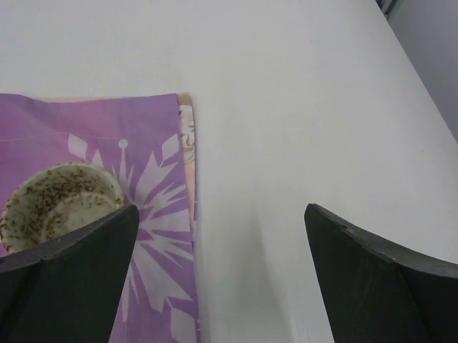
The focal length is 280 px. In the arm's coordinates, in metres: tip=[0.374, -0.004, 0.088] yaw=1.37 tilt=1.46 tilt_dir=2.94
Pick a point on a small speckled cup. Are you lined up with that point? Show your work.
Small speckled cup: at (66, 196)
Spot straight below the gripper: (216, 251)
Offset right in the image ≈ -0.114 m
Offset up in the image ≈ 0.034 m
Image right, in the arm's axes = (cos(yaw), sin(yaw)) = (cos(1.37), sin(1.37)) = (0.199, 0.980)
Image up, in the arm's axes = (-sin(yaw), cos(yaw)) = (-0.980, 0.199)
Move = offset right × image right + offset up × image up = -0.114 × (0.199, 0.980) + 0.034 × (-0.980, 0.199) = (-0.056, -0.105) m
Target = tip + move = (0.374, -0.004) + (-0.056, -0.105) = (0.318, -0.109) m
Length of the move = √((-0.056)² + (-0.105)²) = 0.119 m
Lined up (within 0.02 m)? 0.119 ≥ 0.02, so no
